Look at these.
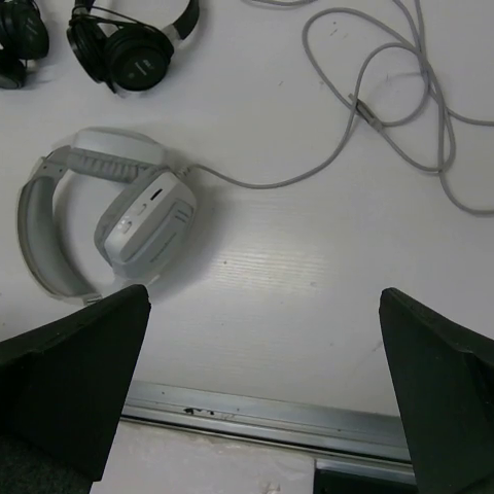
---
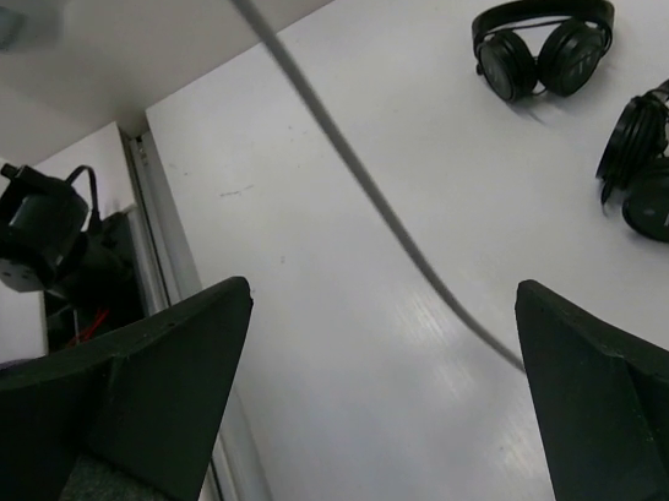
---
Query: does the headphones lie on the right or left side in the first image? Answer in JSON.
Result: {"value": "left"}
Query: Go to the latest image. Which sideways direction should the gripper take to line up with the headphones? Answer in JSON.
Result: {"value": "right"}
